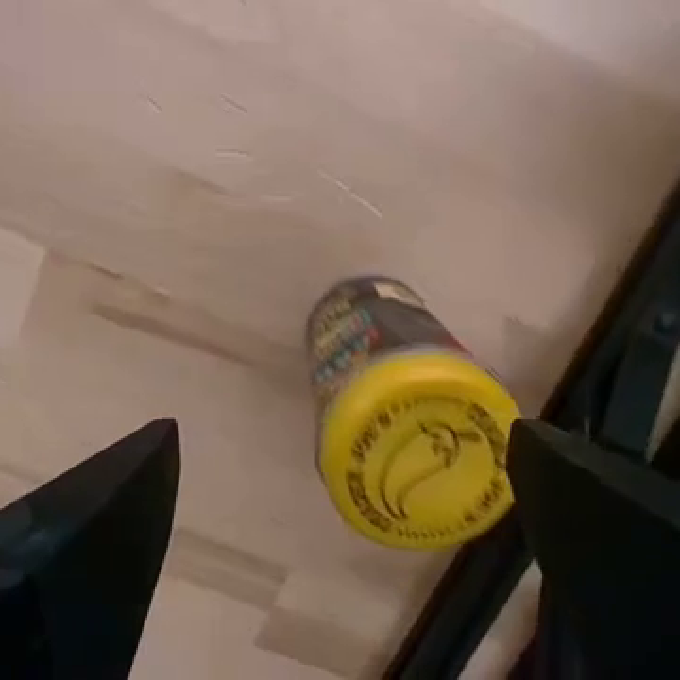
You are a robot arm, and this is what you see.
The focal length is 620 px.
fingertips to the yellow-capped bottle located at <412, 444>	4.9 cm
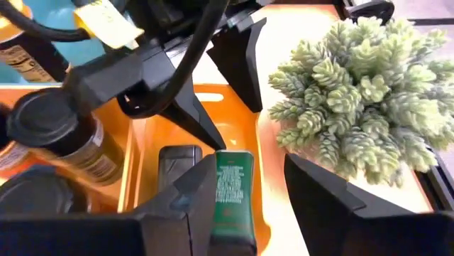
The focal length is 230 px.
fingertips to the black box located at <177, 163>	7.1 cm
